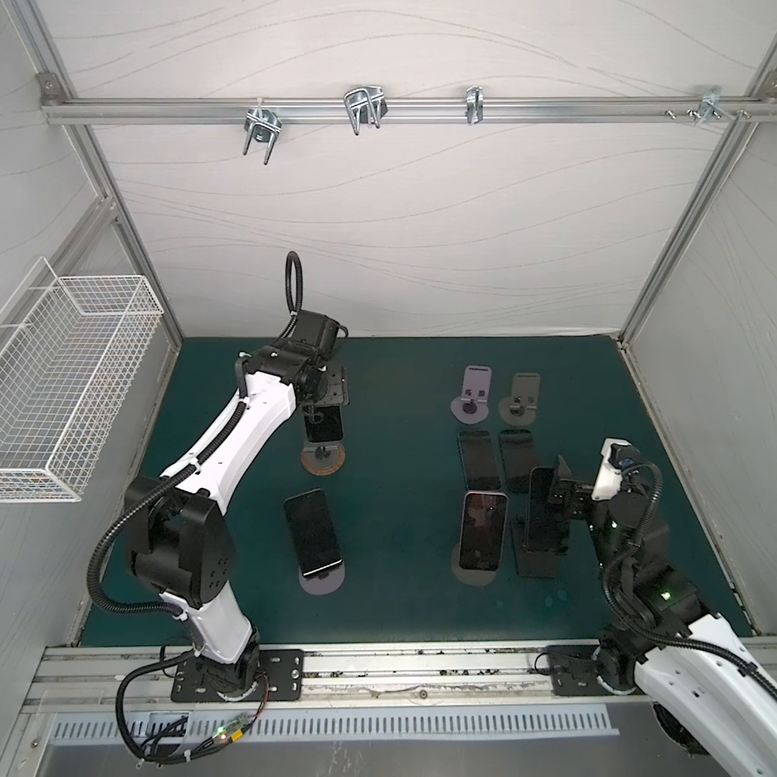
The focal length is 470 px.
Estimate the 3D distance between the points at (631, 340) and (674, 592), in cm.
84.2
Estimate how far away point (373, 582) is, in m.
0.850
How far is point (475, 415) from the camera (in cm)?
109.6
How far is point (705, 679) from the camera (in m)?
0.529
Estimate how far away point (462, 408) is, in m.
1.102
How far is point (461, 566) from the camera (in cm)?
81.0
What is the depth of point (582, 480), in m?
0.715
